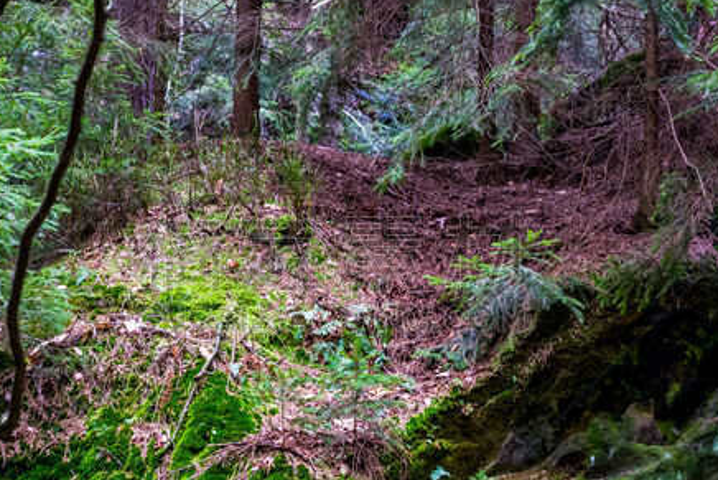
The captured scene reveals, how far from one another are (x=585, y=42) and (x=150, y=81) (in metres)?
5.21

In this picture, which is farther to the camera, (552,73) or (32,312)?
(552,73)

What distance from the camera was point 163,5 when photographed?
28.9 ft

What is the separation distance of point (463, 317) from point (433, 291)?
0.70m

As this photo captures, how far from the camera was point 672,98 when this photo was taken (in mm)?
6250

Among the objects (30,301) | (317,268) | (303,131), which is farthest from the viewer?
(303,131)

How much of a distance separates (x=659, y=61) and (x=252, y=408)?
4.11m

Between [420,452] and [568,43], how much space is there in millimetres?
5064

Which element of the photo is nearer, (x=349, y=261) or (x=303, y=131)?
(x=349, y=261)

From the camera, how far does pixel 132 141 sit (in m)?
7.27

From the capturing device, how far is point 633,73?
7499 mm

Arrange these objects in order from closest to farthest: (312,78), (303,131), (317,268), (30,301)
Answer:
(30,301)
(317,268)
(312,78)
(303,131)

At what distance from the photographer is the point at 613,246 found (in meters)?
6.12

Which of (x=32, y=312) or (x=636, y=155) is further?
(x=636, y=155)

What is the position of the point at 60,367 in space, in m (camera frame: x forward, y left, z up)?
(5.36, 2.02, -0.86)

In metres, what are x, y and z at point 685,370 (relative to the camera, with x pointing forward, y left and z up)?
(6.15, -2.45, -0.98)

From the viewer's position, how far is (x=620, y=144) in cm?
710

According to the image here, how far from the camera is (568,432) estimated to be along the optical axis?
228 inches

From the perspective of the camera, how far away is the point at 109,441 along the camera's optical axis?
501 centimetres

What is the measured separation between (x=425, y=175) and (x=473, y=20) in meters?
2.13

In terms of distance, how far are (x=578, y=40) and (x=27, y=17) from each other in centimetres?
522

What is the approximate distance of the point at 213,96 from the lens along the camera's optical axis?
490 inches

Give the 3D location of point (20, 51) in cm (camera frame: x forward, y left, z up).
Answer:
(657, 275, 152)
